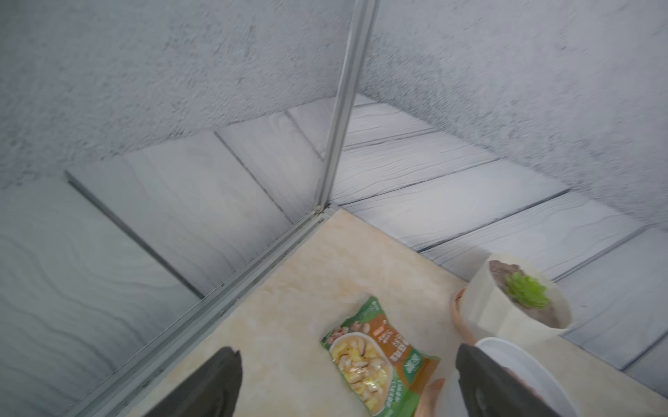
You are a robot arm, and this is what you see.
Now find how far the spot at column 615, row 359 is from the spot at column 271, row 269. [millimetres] About 699 mm.
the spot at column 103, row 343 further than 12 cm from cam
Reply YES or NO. YES
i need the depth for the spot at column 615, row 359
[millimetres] 464 mm, roughly.
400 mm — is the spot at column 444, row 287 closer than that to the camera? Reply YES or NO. NO
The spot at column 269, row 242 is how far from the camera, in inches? Maybe 19.0 in.
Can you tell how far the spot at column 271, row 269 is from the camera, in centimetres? The camera is 43.0 cm from the spot at column 271, row 269.
